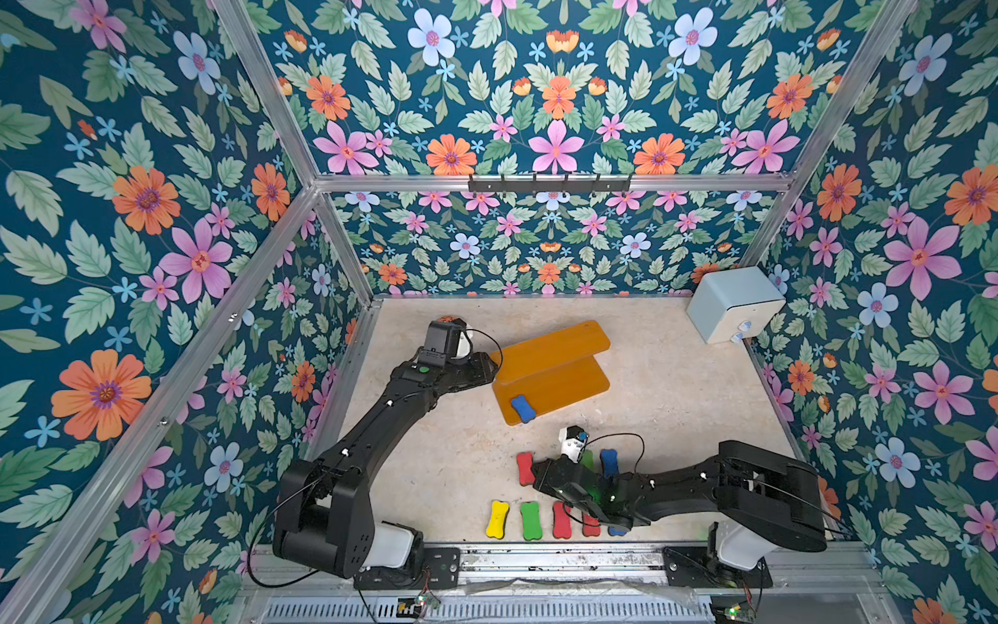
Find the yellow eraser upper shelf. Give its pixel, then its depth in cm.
(499, 510), 81.2 cm
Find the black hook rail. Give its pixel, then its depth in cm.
(503, 185), 93.6 cm
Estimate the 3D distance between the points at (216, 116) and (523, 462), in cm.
90.2
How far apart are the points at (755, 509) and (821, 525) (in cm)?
7.9
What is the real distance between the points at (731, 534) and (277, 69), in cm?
120.0
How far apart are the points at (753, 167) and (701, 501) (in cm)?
83.3
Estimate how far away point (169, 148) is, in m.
0.60
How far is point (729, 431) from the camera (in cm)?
94.5
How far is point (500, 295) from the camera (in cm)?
125.4
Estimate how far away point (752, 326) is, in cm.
105.9
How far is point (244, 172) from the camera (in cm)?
75.2
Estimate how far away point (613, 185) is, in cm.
95.1
